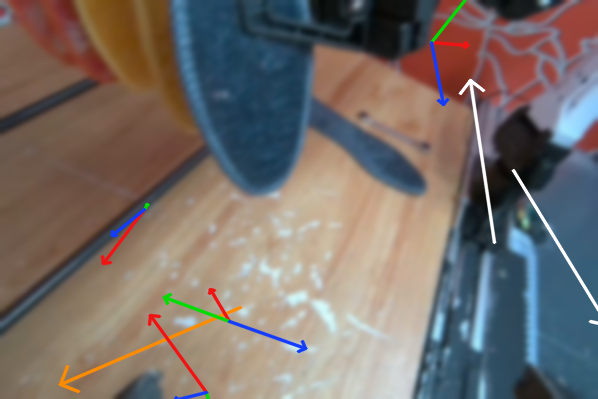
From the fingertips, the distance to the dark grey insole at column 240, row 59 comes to 131 millimetres.
